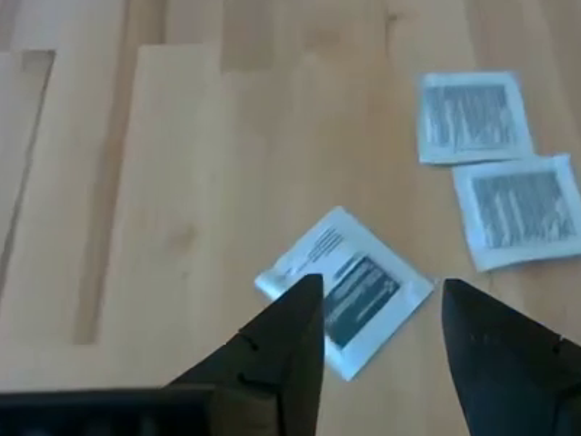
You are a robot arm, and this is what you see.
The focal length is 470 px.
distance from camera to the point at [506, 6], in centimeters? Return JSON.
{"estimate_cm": 24.7}

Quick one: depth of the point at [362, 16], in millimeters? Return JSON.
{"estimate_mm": 253}

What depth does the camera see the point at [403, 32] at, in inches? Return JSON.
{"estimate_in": 9.7}

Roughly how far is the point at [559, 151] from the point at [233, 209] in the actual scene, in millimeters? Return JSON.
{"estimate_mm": 157}

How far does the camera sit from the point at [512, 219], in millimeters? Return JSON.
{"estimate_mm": 200}

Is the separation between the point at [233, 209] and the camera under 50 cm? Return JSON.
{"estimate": true}

